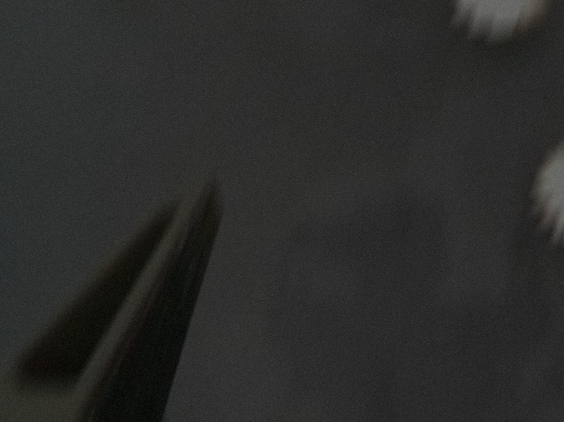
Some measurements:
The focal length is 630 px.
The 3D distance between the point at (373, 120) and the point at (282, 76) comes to 4.6cm.
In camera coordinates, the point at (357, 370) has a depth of 29.3cm.
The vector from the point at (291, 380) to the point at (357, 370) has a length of 3.1cm.
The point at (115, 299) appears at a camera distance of 9.9cm.
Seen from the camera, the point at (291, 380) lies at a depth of 29.8cm.
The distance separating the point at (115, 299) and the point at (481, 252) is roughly 21.8cm.
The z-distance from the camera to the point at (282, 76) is 29.2cm.
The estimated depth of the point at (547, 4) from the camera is 27.3cm.
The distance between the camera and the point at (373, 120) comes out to 28.7cm.
